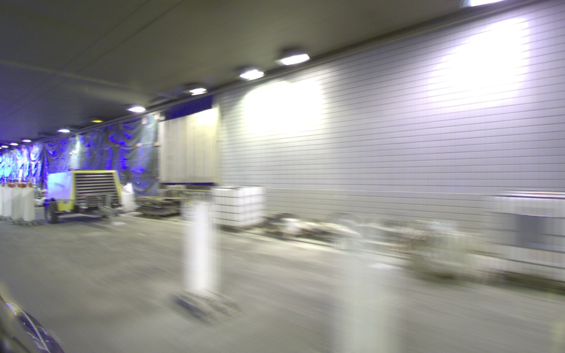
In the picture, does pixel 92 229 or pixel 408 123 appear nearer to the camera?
pixel 408 123

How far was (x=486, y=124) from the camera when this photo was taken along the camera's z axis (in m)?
5.60

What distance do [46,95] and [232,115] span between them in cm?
718

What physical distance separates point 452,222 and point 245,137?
20.5ft

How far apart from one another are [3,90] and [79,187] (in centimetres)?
468

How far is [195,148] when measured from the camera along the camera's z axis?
11.5m

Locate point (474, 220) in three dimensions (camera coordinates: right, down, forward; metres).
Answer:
(3.46, 0.77, 5.66)

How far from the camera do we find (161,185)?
43.4ft

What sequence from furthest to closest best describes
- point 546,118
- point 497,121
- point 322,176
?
point 322,176, point 497,121, point 546,118

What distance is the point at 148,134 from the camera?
45.2 feet

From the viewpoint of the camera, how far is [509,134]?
537 cm

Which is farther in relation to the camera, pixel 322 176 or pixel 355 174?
pixel 322 176

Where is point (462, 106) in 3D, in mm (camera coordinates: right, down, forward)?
(3371, -1270, 5862)

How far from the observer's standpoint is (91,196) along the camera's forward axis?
32.9 ft

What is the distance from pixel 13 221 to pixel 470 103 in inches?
536

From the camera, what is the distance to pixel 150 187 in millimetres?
13599

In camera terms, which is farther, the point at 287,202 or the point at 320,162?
the point at 287,202

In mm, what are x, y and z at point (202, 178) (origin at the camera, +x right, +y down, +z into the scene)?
(-2831, 64, 11165)

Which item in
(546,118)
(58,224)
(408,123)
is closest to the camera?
(546,118)

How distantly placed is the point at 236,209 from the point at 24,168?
2690cm

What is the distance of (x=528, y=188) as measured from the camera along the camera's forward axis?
4.71 m

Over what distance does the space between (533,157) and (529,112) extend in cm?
74

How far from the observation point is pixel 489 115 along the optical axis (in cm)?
555
